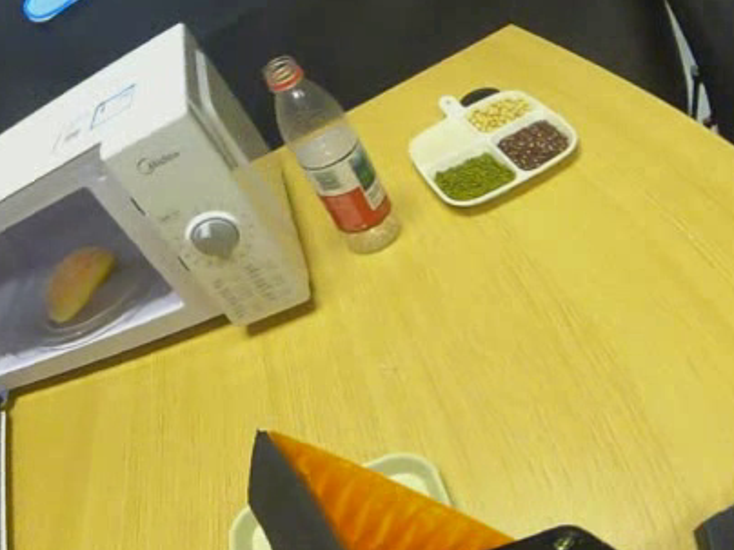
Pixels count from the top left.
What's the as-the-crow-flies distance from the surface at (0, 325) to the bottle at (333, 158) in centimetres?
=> ~45.4 centimetres
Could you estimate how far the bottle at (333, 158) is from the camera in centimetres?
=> ~49.3 centimetres
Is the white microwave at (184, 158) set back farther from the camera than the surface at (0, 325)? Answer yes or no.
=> No
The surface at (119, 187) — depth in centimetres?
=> ~44.4 centimetres
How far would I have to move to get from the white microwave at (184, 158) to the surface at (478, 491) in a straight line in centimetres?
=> ~34.0 centimetres
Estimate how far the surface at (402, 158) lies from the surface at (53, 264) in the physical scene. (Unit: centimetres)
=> ~43.7 centimetres
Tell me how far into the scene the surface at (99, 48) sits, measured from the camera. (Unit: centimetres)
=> ~70.2 centimetres
